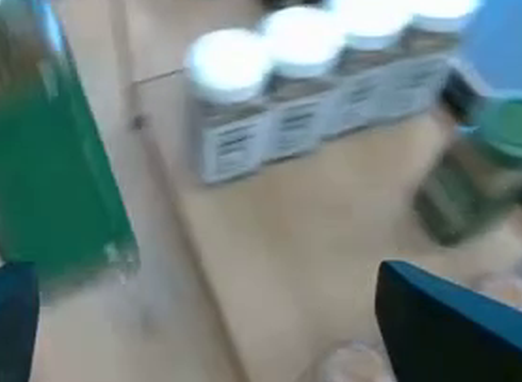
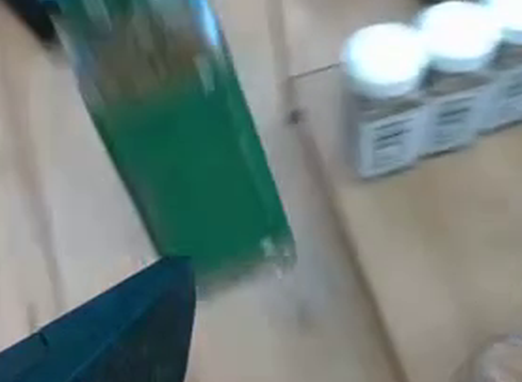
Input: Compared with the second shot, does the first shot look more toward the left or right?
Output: right
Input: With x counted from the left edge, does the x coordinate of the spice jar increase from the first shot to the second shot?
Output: yes
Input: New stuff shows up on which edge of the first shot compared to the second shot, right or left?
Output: right
